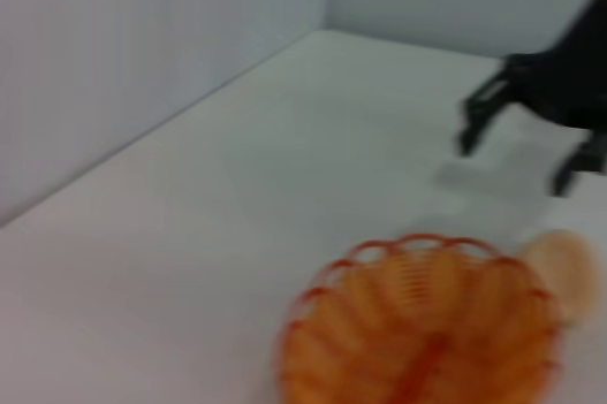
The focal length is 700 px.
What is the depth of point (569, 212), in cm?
54.5
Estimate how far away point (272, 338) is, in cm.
39.0
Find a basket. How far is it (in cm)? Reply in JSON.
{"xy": [423, 325], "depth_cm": 39.2}
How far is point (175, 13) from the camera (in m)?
0.600
